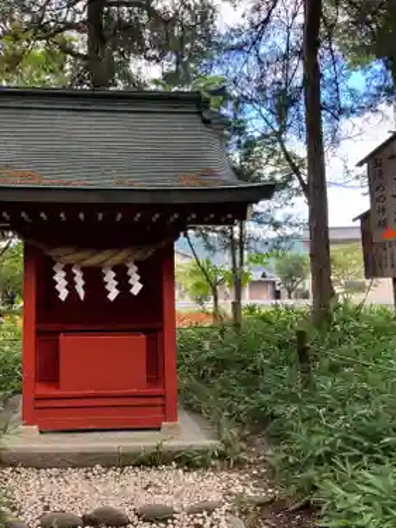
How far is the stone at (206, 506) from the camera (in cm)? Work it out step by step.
Edge pixels: (185, 509), (223, 504)
Physical size ≈ 25.3 cm
Apparent size = √((223 − 185)² + (509 − 504)²) = 38 px
Focal length ≈ 500 px
Depth = focal length × physical size / apparent size = 500 × 25.3 / 38 = 332.9 cm
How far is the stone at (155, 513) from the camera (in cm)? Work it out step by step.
Edge pixels: (135, 514), (176, 512)
Physical size ≈ 27.1 cm
Apparent size = √((176 − 135)² + (514 − 512)²) = 41 px
Depth = focal length × physical size / apparent size = 500 × 27.1 / 41 = 330.5 cm
